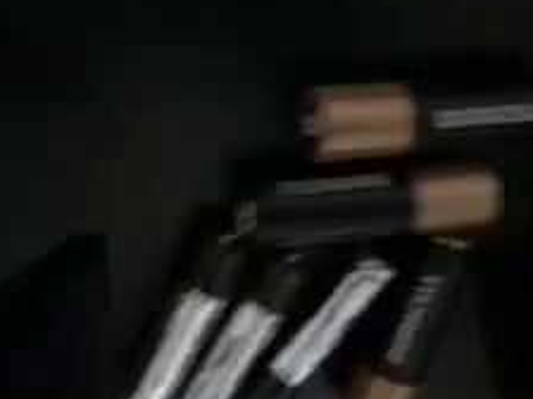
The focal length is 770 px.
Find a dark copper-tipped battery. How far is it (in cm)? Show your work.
Pixel: (346, 210)
Opposite edges: (239, 218), (500, 195)
Size in pixels = sqrt((500 - 239)^2 + (218 - 195)^2) = 262 px
Actual size: about 5.2 cm
Distance = focal length * actual size / size in pixels = 770 * 5.2 / 262 = 15.3 cm
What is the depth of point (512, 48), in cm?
15.4
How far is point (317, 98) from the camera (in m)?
0.143
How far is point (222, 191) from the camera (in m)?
0.154
